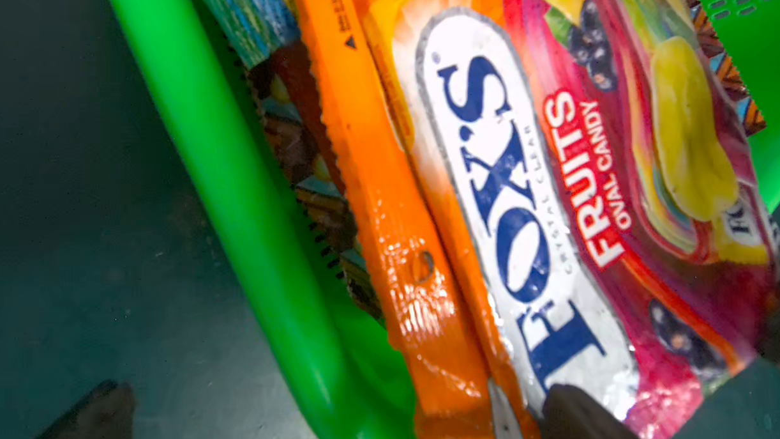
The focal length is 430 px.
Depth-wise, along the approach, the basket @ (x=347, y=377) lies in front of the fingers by 0.7 cm.
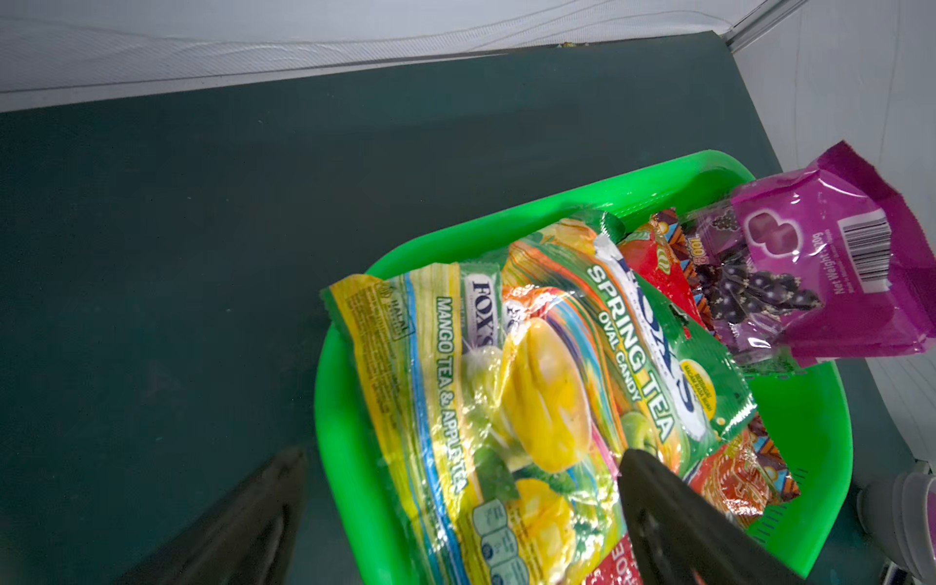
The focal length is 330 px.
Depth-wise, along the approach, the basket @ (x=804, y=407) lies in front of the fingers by 14.0 cm.
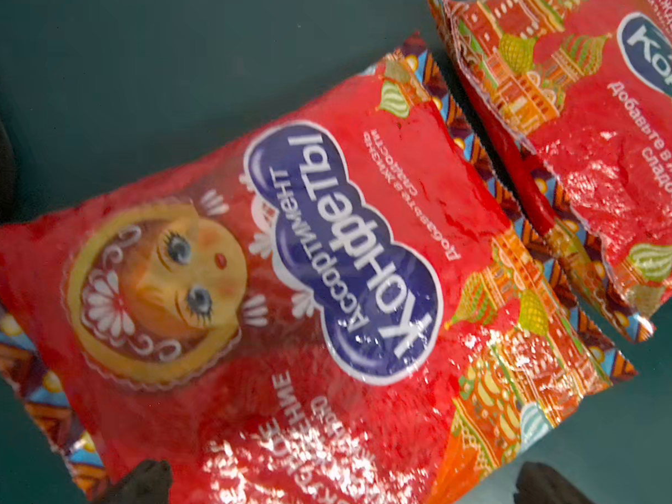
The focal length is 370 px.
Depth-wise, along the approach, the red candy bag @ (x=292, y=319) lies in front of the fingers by 6.4 cm.
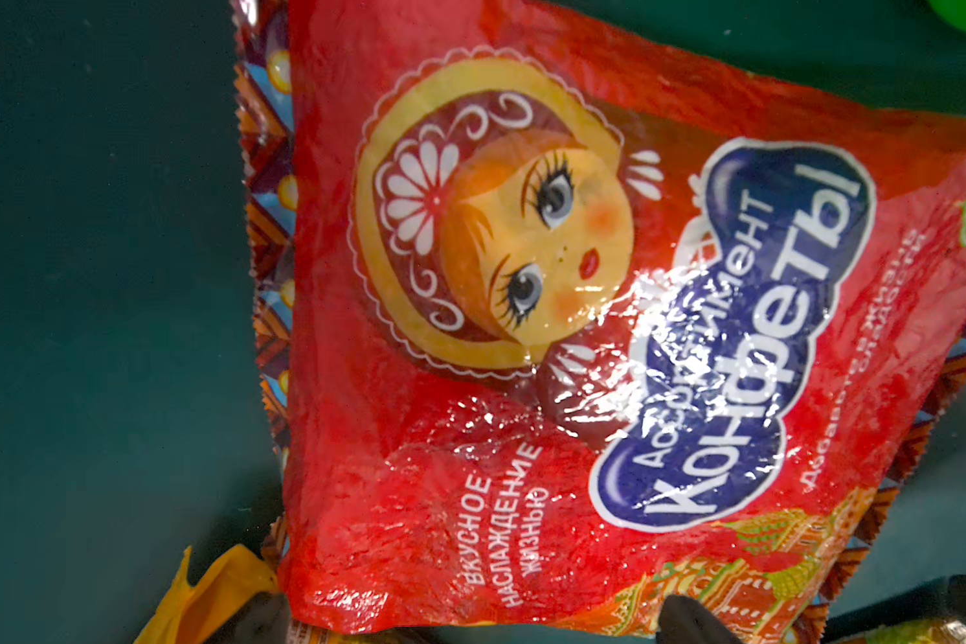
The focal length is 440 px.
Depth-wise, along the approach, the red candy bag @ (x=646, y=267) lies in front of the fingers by 4.4 cm.
